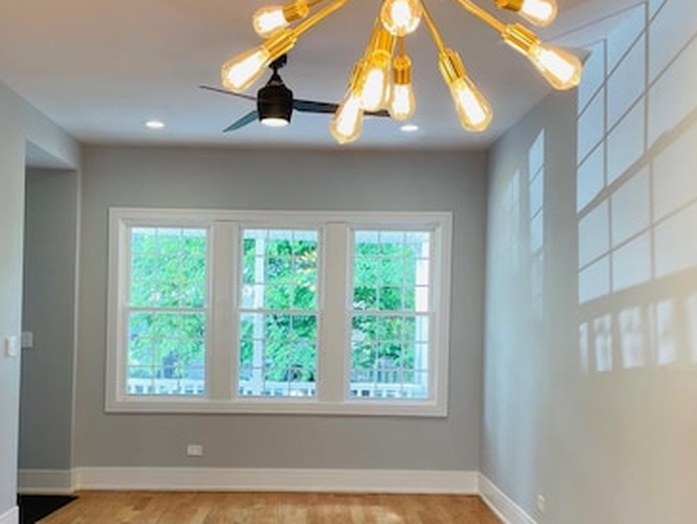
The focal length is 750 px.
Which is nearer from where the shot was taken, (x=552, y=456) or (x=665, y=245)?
(x=665, y=245)

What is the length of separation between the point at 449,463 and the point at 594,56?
3.62 metres

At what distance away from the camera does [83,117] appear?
5426mm

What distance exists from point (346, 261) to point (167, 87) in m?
2.38

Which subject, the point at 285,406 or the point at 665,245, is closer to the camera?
the point at 665,245

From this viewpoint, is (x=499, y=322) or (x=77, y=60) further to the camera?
(x=499, y=322)

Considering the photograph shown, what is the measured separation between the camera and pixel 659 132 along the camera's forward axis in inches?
130

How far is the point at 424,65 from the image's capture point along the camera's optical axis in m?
4.28

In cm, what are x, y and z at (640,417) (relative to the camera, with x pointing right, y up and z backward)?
(129, -70, -337)

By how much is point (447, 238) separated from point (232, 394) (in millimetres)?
2285

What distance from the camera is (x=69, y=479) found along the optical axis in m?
5.94

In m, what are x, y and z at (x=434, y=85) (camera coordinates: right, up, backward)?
(0.51, 1.05, -4.65)

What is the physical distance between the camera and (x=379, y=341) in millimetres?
6501

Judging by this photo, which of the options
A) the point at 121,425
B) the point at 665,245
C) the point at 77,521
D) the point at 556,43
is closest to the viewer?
the point at 665,245

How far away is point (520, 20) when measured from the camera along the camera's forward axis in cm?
363

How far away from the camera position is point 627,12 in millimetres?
3617

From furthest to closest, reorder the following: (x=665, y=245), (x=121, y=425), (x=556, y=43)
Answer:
(x=121, y=425) > (x=556, y=43) > (x=665, y=245)

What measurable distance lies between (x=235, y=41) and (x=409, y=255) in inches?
122

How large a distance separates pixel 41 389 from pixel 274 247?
2.27 metres

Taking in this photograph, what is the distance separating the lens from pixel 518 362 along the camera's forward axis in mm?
5369

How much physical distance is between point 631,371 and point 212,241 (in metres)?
3.88

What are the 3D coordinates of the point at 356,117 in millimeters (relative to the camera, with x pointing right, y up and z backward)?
(17, 388, -2084)

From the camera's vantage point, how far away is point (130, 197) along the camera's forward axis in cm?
632
